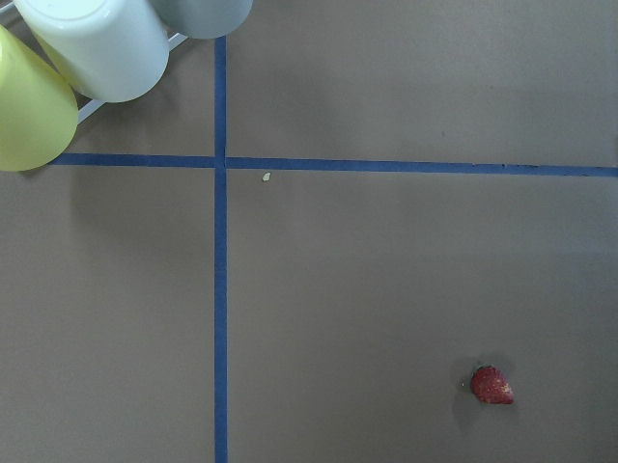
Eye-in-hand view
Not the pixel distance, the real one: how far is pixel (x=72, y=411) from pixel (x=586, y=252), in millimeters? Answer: 472mm
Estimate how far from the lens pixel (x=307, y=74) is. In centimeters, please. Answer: 40.2cm
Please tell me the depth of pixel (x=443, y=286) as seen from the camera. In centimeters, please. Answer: 40.4cm
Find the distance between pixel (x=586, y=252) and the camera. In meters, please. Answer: 0.432m
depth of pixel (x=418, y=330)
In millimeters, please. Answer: 395mm
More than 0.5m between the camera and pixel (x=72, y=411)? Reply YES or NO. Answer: NO
